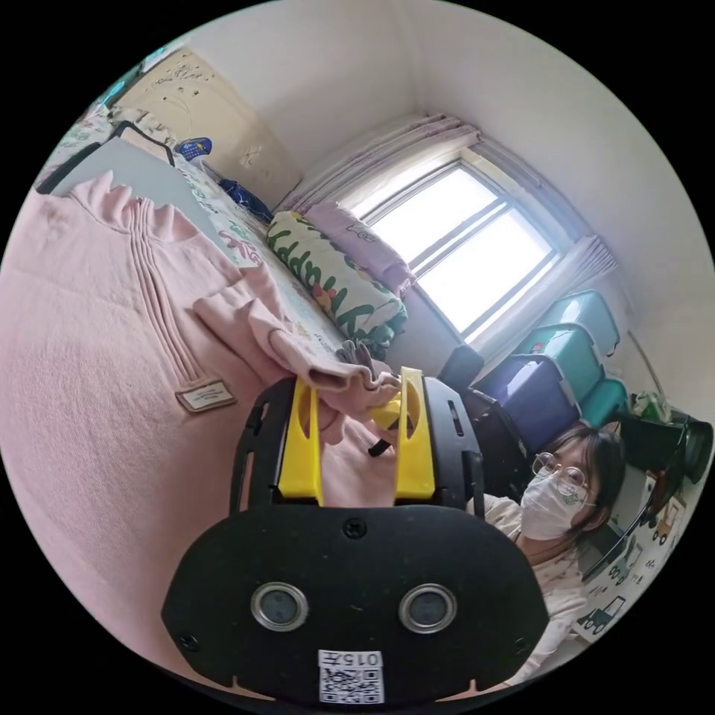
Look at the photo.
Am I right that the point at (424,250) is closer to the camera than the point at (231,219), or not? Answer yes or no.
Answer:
No.
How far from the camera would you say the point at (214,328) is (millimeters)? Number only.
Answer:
187
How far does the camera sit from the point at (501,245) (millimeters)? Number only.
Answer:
1558
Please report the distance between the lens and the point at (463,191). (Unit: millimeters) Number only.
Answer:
1595
